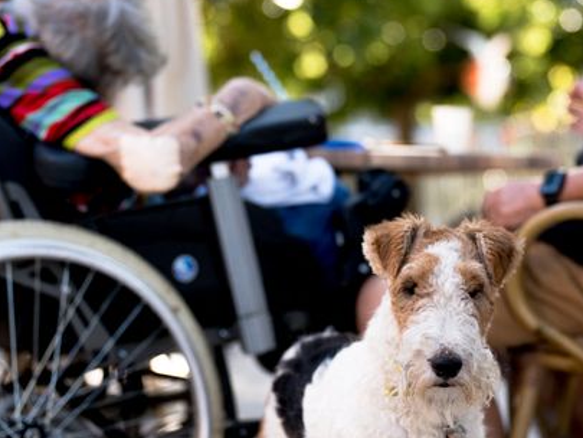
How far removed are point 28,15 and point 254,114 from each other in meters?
0.67

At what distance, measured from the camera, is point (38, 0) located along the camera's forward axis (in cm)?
332

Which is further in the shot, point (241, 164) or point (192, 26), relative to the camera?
point (192, 26)

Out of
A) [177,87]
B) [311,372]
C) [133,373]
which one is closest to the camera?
[311,372]

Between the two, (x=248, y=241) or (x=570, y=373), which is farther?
(x=570, y=373)

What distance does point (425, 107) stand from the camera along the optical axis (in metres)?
23.2

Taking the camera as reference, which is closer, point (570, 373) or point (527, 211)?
point (527, 211)

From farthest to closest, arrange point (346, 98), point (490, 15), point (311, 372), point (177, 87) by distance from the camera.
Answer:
1. point (346, 98)
2. point (490, 15)
3. point (177, 87)
4. point (311, 372)

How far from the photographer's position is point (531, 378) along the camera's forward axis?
3202 millimetres

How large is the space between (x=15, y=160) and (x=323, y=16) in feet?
27.8

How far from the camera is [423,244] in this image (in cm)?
236

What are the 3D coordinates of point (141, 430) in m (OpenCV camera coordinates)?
(-0.43, 0.60, 3.58)

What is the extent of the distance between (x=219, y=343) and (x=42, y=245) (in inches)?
25.8

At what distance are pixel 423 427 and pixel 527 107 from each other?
1835 cm

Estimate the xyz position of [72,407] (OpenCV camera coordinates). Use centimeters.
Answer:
(-56, 48, 318)

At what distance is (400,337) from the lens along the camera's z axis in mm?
2275

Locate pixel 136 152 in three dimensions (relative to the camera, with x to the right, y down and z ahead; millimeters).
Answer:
(-378, -163, 3022)

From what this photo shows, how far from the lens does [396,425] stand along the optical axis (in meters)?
2.41

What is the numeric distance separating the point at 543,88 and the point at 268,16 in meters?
8.78

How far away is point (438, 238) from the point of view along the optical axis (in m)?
2.36

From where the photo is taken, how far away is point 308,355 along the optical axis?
286 cm

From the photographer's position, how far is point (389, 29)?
13587 millimetres

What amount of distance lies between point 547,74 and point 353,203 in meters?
16.4
